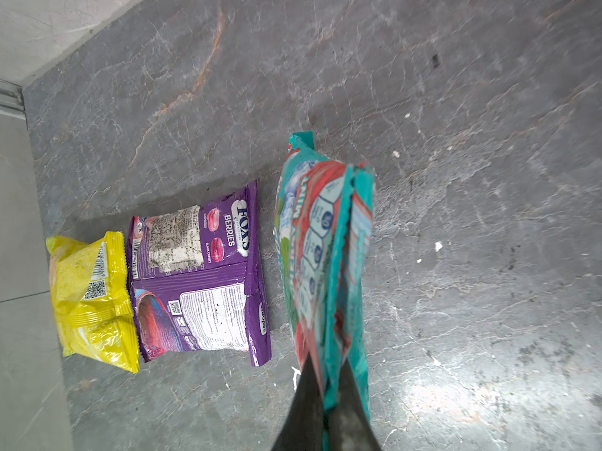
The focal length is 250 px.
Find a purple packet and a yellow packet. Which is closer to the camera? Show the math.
Purple packet: at (193, 252), depth ≈ 20.7 cm
Yellow packet: at (88, 268), depth ≈ 24.1 cm
Comparison: 20.7 < 24.1
Closer to the camera: purple packet
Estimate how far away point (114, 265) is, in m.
0.239
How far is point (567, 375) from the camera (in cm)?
15.6
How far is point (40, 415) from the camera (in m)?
0.365
